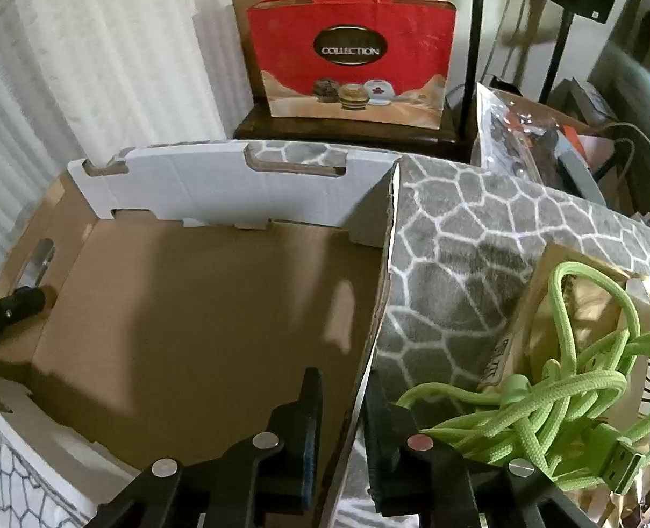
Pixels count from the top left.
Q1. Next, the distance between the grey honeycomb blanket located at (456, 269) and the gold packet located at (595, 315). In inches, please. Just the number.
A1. 3.5

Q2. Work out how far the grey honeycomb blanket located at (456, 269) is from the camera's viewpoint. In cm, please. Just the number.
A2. 18.4

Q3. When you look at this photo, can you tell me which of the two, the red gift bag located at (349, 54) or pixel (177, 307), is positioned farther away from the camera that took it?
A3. red gift bag located at (349, 54)

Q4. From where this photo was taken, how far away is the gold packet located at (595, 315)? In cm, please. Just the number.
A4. 10.7

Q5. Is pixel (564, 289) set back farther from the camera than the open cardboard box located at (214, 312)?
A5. No

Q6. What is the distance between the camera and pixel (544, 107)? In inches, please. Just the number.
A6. 20.0

